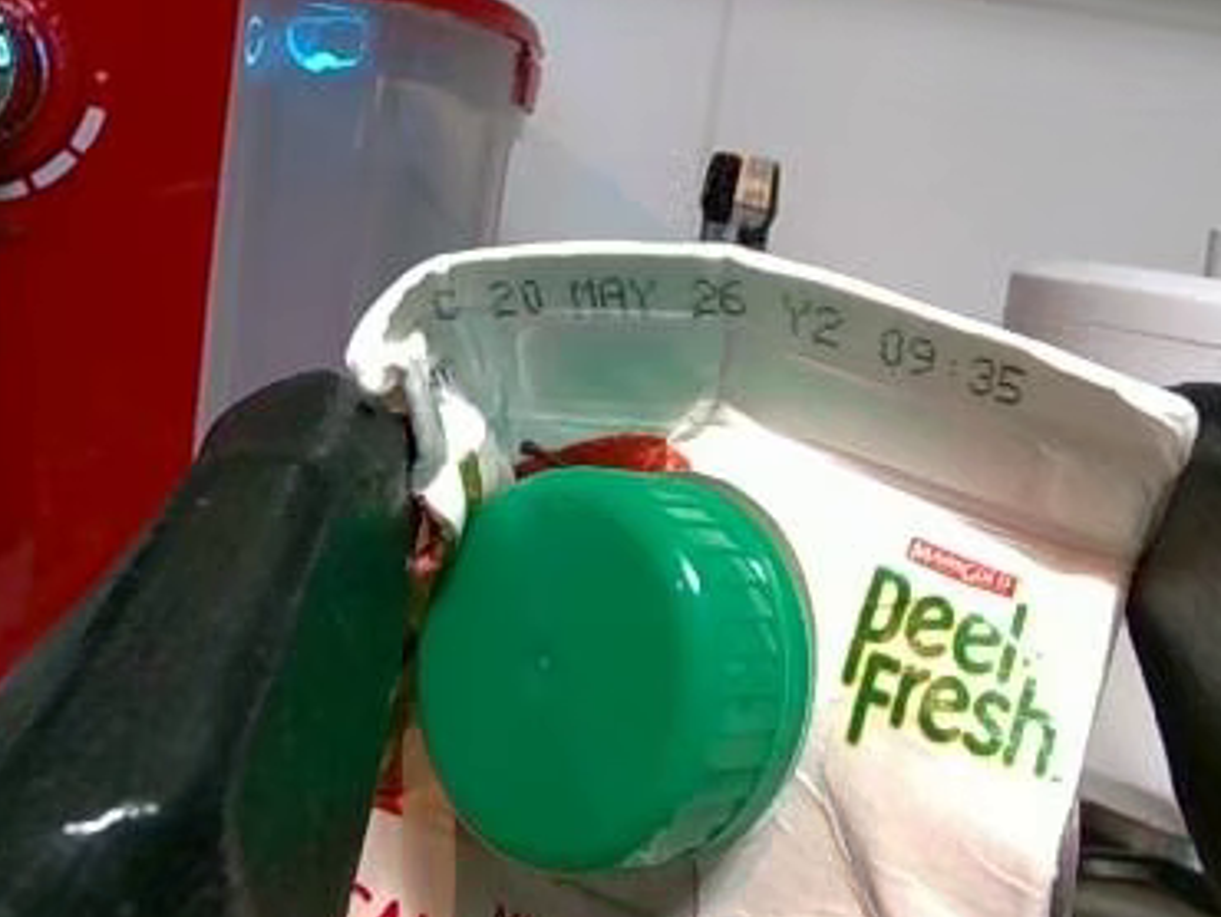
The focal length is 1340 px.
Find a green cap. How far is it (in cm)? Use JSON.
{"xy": [618, 628], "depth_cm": 8.4}
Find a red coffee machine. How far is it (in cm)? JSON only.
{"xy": [133, 150], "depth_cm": 38.9}
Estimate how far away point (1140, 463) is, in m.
0.089
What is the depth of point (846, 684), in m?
0.094
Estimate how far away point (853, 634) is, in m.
0.095
